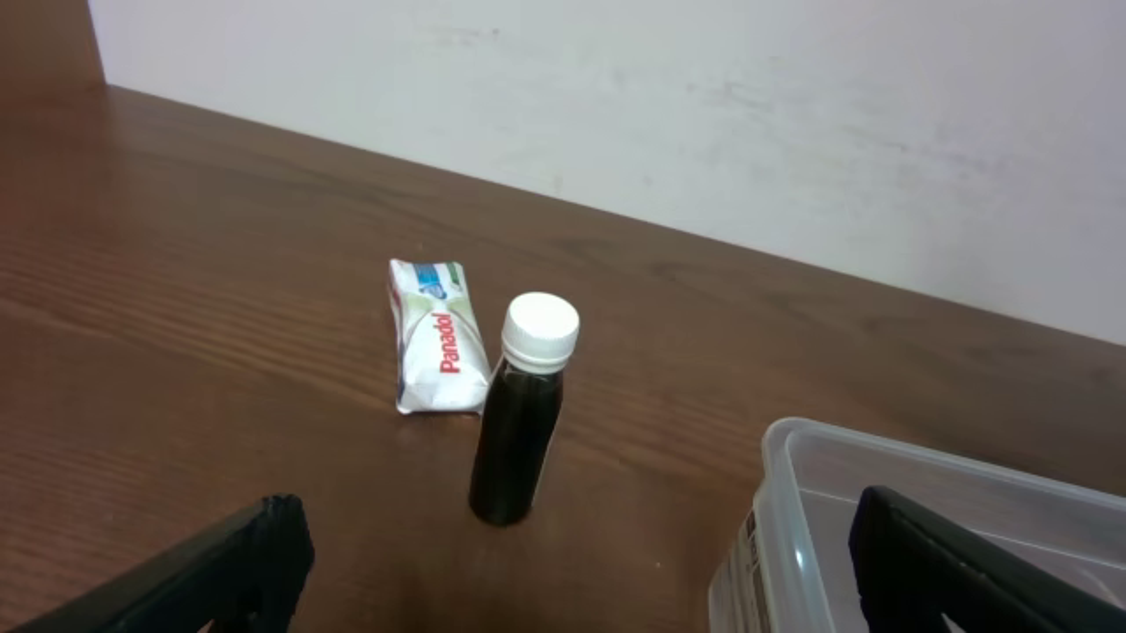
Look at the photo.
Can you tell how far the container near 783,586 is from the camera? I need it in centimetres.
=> 16.0 centimetres
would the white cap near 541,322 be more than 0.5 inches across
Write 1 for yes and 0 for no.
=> 1
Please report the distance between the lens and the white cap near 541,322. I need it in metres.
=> 0.222 metres
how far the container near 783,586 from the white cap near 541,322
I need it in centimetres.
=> 12.0 centimetres
